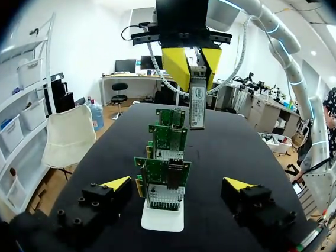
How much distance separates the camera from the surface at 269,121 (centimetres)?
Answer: It's roughly 153.2 centimetres from the lens.
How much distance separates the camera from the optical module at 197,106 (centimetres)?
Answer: It's roughly 10.2 centimetres from the lens.
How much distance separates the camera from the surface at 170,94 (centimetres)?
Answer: It's roughly 247.9 centimetres from the lens.
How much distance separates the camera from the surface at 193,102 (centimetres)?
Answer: It's roughly 10.1 centimetres from the lens.
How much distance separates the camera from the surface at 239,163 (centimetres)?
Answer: It's roughly 33.4 centimetres from the lens.
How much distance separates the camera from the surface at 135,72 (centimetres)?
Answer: It's roughly 289.0 centimetres from the lens.
